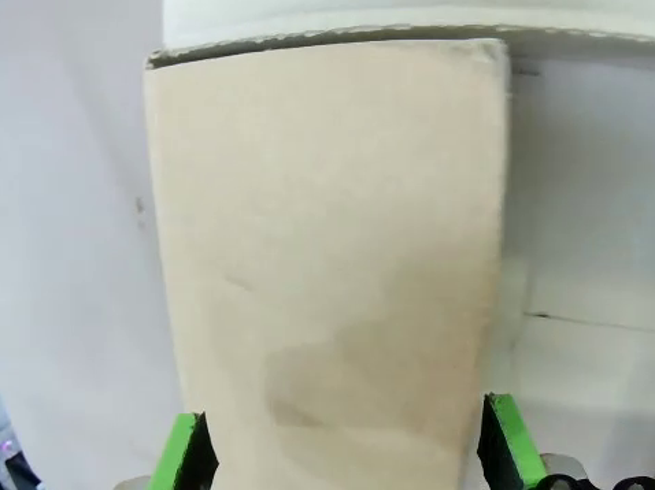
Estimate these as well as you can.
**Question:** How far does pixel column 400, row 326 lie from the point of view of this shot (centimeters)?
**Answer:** About 12.2 cm

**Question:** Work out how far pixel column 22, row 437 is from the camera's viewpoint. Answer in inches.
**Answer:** About 20.9 in

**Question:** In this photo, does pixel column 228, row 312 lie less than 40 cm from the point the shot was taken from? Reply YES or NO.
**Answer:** YES

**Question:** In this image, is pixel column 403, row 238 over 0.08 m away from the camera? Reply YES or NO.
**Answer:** YES

